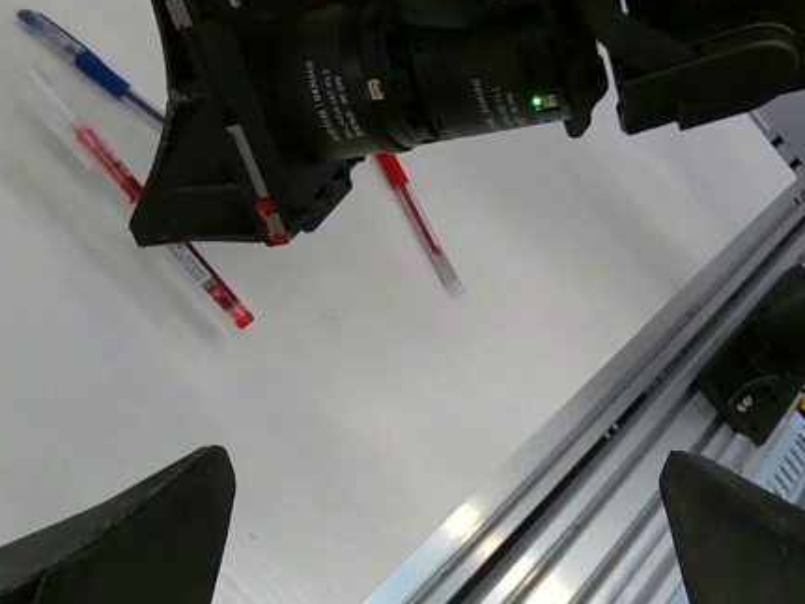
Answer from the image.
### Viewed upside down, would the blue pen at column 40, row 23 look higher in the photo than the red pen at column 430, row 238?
no

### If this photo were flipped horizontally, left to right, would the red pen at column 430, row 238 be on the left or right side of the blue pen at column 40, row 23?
left

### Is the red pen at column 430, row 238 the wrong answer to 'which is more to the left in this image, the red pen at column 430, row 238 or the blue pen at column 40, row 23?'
yes

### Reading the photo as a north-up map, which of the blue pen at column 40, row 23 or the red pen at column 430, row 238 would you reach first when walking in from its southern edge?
the red pen

